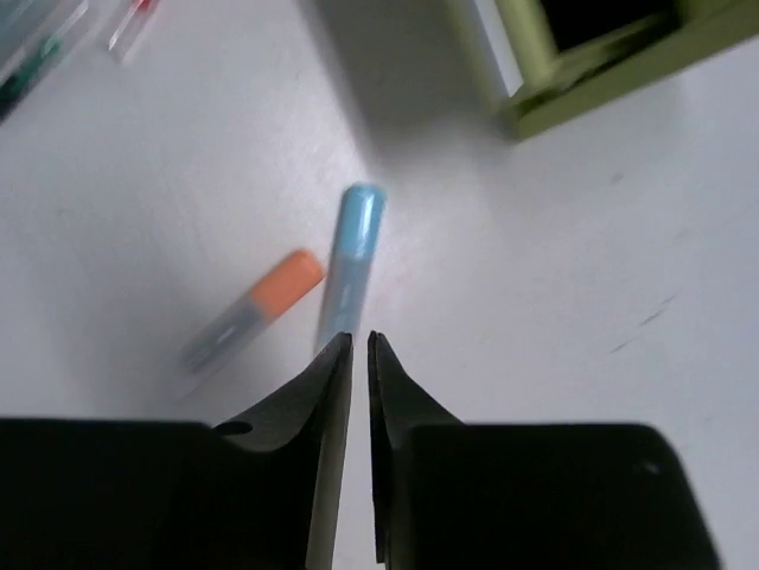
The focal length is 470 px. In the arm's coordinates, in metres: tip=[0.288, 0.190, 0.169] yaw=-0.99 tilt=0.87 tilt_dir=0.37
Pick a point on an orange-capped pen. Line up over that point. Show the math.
Orange-capped pen: pixel (255, 306)
Going straight down, the gripper lands at: (313, 308)
Error right in the picture ≈ -0.035 m
Error up in the picture ≈ 0.001 m
Picture right, in the arm's axes = (cos(yaw), sin(yaw)) = (cos(-0.99), sin(-0.99)) = (0.549, -0.836)
Picture up, in the arm's axes = (-sin(yaw), cos(yaw)) = (0.836, 0.549)
Move = error right * picture right + error up * picture up = -0.035 * (0.549, -0.836) + 0.001 * (0.836, 0.549) = (-0.018, 0.030) m
New position = tip + move = (0.288, 0.190) + (-0.018, 0.030) = (0.270, 0.220) m
Length of the move = sqrt((-0.018)^2 + 0.030^2) = 0.035 m
Lined up before moving (within 0.02 m)? 0.035 >= 0.02, so no
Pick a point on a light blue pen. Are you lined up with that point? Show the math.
Light blue pen: pixel (354, 255)
Going straight down, the gripper lands at: (313, 308)
Error right in the picture ≈ 0.024 m
Error up in the picture ≈ 0.033 m
Picture right, in the arm's axes = (cos(yaw), sin(yaw)) = (cos(-0.99), sin(-0.99)) = (0.549, -0.836)
Picture up, in the arm's axes = (-sin(yaw), cos(yaw)) = (0.836, 0.549)
Move = error right * picture right + error up * picture up = 0.024 * (0.549, -0.836) + 0.033 * (0.836, 0.549) = (0.041, -0.002) m
New position = tip + move = (0.288, 0.190) + (0.041, -0.002) = (0.329, 0.188) m
Length of the move = sqrt(0.041^2 + (-0.002)^2) = 0.041 m
Lined up (within 0.02 m)? 0.041 >= 0.02, so no
